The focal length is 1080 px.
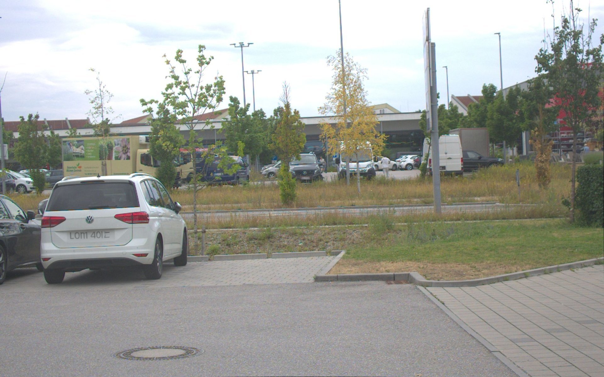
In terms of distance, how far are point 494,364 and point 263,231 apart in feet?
66.0

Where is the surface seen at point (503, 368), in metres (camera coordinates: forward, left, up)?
(8.19, -1.55, -1.39)

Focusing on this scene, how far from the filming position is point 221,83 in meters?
24.1

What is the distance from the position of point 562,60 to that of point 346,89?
29.8 metres

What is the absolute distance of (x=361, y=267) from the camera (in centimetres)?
1655

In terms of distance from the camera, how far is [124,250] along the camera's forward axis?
52.0ft

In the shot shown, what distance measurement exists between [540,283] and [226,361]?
6.18m

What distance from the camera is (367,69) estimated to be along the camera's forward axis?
53.4 m

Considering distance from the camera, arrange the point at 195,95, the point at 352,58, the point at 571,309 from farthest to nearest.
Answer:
the point at 352,58 > the point at 195,95 > the point at 571,309

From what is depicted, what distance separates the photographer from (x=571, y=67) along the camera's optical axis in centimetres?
2451

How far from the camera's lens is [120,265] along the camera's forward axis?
52.3ft

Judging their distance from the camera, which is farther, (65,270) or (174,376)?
(65,270)

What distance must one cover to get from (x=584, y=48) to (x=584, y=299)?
12.6 m

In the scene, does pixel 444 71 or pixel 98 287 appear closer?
pixel 98 287

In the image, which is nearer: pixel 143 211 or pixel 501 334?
pixel 501 334

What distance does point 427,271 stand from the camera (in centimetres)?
1527

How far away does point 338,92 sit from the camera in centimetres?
5358

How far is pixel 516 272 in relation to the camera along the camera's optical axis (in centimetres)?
1462

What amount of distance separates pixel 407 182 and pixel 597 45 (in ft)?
114

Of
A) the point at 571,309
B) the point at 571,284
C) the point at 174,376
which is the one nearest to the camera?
the point at 174,376

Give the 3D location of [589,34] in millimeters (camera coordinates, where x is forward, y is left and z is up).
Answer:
(23655, -6358, 3281)

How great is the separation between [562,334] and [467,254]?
762cm

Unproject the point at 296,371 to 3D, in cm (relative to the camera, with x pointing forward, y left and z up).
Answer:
(824, 3, -142)
